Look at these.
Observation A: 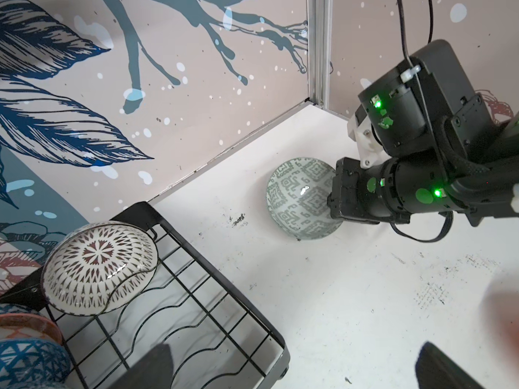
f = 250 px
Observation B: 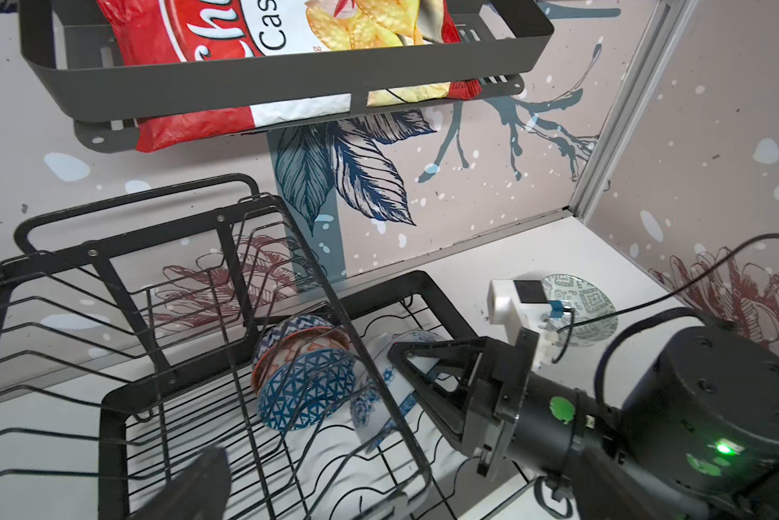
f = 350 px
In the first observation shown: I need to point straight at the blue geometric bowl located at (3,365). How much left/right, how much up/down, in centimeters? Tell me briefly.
Approximately 24.4 cm left and 11.7 cm down.
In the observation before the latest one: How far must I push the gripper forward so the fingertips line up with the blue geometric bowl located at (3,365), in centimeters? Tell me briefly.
Around 7.6 cm to go.
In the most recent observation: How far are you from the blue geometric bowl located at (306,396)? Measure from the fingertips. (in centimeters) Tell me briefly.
30.5 cm.
